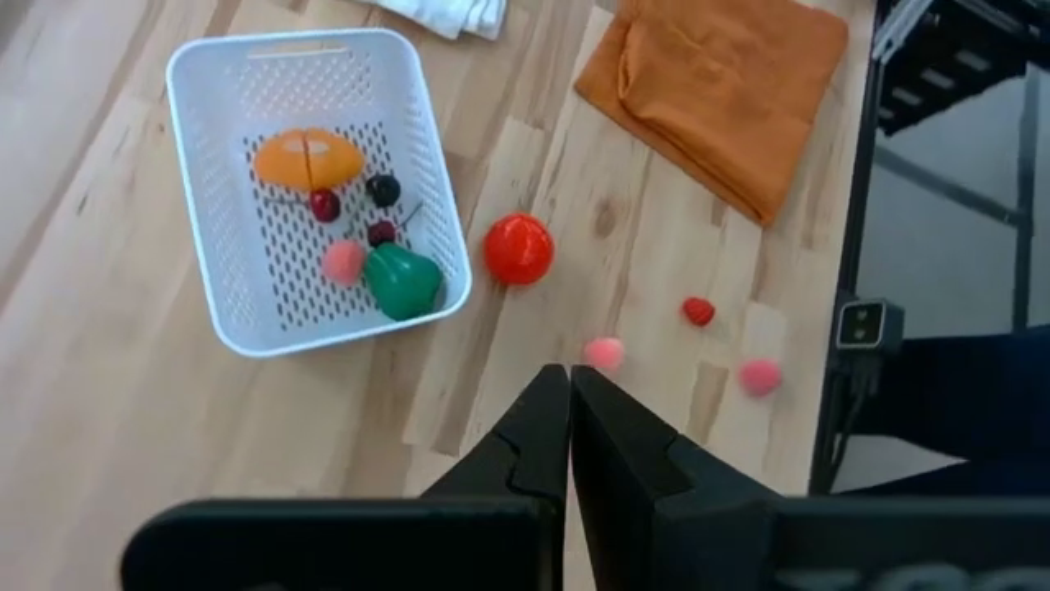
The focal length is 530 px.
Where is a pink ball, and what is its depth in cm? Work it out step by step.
Location: (345, 255)
Edges: (333, 281), (353, 241)
Span in pixels = √((353 - 333)² + (281 - 241)²) = 45 px
Real span ≈ 3.1 cm
Distance from the camera = focal length × real span / span in pixels = 530 × 3.1 / 45 = 36.5 cm
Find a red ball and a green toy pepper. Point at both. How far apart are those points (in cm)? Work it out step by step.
Red ball: pixel (519, 243), depth ≈ 39.9 cm
Green toy pepper: pixel (402, 273), depth ≈ 36.6 cm
Difference across the image ≈ 8.3 cm
Depth difference = 39.9 - 36.6 = 3.3 cm
Straight-line distance = √(difference across the image² + depth difference²) = √(8.3² + 3.3²) = 8.9 cm
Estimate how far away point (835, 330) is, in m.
0.505
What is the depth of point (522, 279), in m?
0.407
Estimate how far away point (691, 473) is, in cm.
6.3
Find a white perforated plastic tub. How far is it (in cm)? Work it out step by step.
Location: (260, 84)
Edges: (284, 33), (350, 338)
Span in pixels = √((350 - 284)² + (338 - 33)²) = 312 px
Real span ≈ 20.3 cm
Distance from the camera = focal length × real span / span in pixels = 530 × 20.3 / 312 = 34.5 cm
